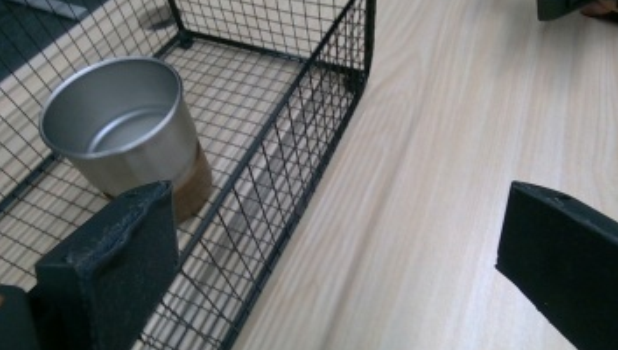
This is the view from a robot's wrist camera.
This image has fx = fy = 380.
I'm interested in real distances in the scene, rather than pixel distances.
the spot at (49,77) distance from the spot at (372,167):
331mm
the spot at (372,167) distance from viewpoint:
288mm
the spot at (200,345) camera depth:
218mm
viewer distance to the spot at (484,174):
279mm
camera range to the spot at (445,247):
248mm
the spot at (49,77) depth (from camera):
373mm
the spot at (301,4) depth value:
424mm
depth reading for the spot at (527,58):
348mm
